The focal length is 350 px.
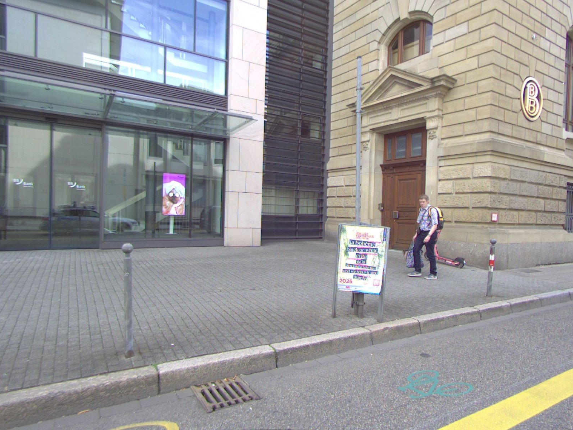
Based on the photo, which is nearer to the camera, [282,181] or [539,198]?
[539,198]

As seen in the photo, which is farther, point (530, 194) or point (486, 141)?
point (530, 194)

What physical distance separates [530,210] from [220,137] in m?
9.73

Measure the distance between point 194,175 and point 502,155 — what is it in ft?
83.5

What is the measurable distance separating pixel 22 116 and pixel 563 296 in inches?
508

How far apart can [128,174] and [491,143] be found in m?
26.3

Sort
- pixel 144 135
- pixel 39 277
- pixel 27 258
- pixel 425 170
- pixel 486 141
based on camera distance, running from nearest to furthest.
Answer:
pixel 39 277
pixel 27 258
pixel 486 141
pixel 425 170
pixel 144 135

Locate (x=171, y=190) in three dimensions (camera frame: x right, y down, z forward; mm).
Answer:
(-10012, -2069, 30378)

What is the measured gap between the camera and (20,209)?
22.7 metres

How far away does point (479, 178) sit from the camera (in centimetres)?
956

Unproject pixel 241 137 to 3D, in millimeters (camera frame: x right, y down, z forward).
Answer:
(-1448, -2400, 11375)

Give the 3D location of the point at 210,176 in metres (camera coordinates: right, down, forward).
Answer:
(-6.87, -3.36, 31.69)

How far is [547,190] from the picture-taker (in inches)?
446

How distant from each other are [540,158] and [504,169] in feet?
6.54

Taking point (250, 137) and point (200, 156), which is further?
point (200, 156)

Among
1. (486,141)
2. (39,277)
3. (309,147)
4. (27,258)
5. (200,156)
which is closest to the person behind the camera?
(39,277)

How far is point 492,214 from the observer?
31.3 ft

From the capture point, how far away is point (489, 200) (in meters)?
9.55

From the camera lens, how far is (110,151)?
90.5 ft

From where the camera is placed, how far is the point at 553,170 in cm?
1159

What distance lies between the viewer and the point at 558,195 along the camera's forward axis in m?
11.8

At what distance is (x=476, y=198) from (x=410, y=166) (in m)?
2.68

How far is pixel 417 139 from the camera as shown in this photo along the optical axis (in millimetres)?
11808
